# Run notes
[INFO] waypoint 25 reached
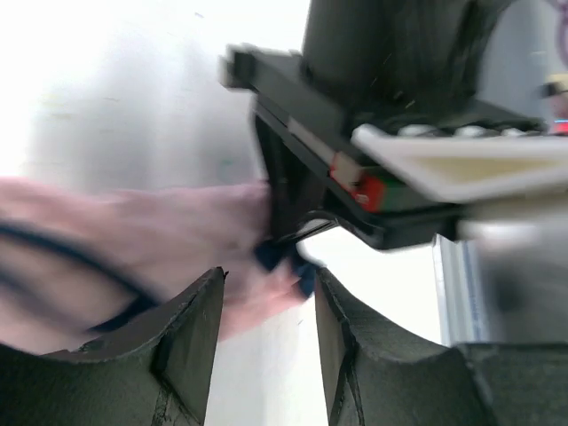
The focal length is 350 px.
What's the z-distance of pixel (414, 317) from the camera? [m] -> Looking through the camera, pixel (414, 317) is about 0.301 metres away.
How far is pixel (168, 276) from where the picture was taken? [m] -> From the lens, pixel (168, 276) is about 0.166 metres away.
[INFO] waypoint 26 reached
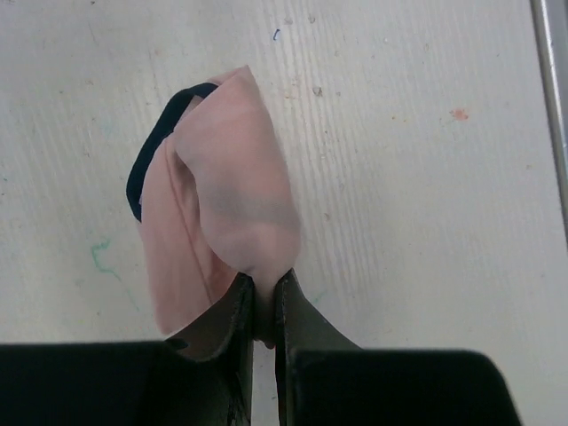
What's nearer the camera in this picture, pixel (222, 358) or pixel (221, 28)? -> Out of pixel (222, 358) and pixel (221, 28), closest to the camera is pixel (222, 358).
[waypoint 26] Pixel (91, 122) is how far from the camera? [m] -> The distance from the camera to pixel (91, 122) is 0.144 metres.
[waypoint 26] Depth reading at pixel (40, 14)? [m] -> The camera's distance to pixel (40, 14) comes out to 0.138 metres.
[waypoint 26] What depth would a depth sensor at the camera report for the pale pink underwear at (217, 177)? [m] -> The depth at the pale pink underwear at (217, 177) is 0.128 metres.
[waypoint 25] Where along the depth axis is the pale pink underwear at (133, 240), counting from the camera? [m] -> The camera is separated from the pale pink underwear at (133, 240) by 0.157 metres.
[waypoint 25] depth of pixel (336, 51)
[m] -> Seen from the camera, pixel (336, 51) lies at a depth of 0.091 metres.
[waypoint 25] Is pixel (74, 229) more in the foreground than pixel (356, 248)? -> yes
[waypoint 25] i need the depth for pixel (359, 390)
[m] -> Measured from the camera, pixel (359, 390) is 0.064 metres away.
